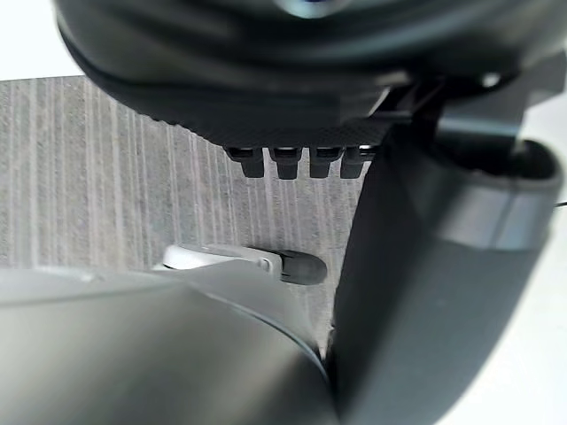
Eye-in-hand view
1. Which one is closer up, point <314, 199> or point <307, 386>?
The nearer one is point <307, 386>.
2. Which one is closer up, point <345, 331> or point <289, 159>?
The nearer one is point <345, 331>.
3. What's the depth to point <130, 106> in inches?
Approximately 2.4 in.
4. Please estimate how far point <130, 106> lies from point <289, 159>. Use inches.
They're about 2.7 in apart.
5. What's the range from the camera to point <95, 285> in inches?
Depth: 2.5 in.
6. point <95, 295> further than 6 in from cam
nope
